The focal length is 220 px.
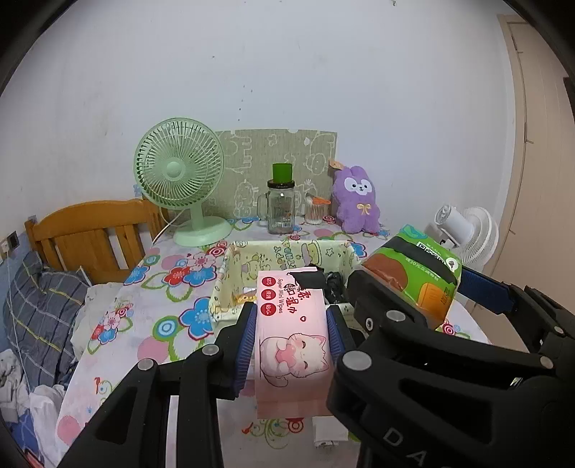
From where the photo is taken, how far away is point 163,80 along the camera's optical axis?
0.444 m

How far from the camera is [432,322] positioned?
3.31 inches

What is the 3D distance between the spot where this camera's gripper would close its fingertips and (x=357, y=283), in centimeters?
4.6

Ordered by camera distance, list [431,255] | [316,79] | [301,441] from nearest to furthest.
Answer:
[431,255], [301,441], [316,79]

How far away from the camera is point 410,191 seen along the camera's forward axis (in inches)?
29.09

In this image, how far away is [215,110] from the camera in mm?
534

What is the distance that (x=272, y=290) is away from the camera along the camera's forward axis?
0.416ft

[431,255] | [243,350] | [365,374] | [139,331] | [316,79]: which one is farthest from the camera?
[316,79]

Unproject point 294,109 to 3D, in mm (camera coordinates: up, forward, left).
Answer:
(424, 566, -14)

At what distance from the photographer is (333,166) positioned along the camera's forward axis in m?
0.644

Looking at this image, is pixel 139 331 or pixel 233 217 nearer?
pixel 139 331

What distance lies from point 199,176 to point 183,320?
0.296 m

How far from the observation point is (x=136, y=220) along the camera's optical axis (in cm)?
61.9

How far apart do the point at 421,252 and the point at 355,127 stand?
0.647 meters

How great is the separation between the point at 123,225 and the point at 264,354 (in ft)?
2.612

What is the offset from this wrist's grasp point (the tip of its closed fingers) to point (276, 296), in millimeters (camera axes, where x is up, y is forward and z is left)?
(10, -6, 7)

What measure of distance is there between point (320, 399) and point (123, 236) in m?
0.848

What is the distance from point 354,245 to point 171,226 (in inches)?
22.26

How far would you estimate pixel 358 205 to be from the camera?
0.600m

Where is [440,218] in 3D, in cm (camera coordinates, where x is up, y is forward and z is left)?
(12.4, 67.2, -55.5)

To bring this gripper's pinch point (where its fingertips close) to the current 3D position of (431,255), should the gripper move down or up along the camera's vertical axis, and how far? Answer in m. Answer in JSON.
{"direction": "up", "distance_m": 0.033}

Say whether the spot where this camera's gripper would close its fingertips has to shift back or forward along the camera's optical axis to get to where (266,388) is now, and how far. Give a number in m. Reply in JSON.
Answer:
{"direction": "back", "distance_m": 0.043}

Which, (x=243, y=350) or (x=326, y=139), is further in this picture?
(x=326, y=139)

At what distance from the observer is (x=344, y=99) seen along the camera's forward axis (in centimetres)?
55.9

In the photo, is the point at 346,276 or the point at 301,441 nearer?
the point at 301,441

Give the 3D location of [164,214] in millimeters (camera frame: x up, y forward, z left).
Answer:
(123, 637, 411)

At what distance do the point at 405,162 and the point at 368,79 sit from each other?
0.329m
